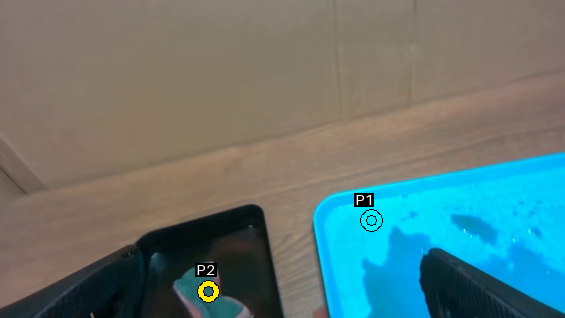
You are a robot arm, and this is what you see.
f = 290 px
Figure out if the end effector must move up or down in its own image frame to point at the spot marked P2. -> down
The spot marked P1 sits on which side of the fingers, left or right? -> right
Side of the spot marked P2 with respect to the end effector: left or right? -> left
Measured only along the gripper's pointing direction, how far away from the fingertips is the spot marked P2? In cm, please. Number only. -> 15.7
